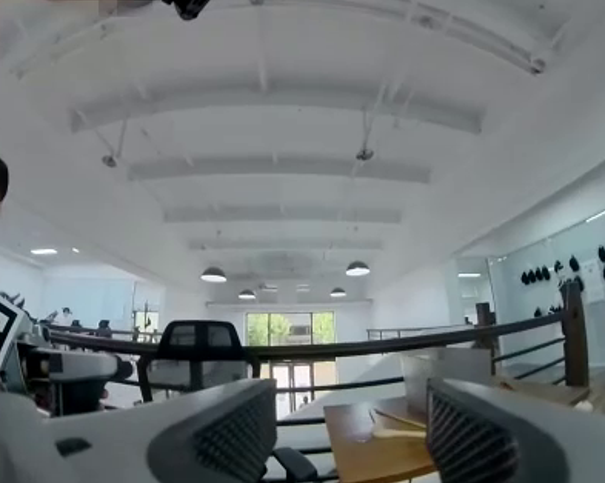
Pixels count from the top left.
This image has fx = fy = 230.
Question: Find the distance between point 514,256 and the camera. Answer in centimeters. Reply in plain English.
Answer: From the viewpoint of this photo, point 514,256 is 354 cm away.

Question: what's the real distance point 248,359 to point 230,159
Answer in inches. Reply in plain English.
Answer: The Euclidean distance from point 248,359 to point 230,159 measures 139 in.

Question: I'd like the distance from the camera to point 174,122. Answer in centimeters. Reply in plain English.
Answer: Point 174,122 is at a depth of 299 cm.

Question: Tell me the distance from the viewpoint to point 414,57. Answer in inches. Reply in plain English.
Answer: From where the picture was taken, point 414,57 is about 76 in away.

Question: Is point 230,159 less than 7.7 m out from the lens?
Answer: Yes

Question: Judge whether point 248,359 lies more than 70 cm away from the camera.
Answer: Yes

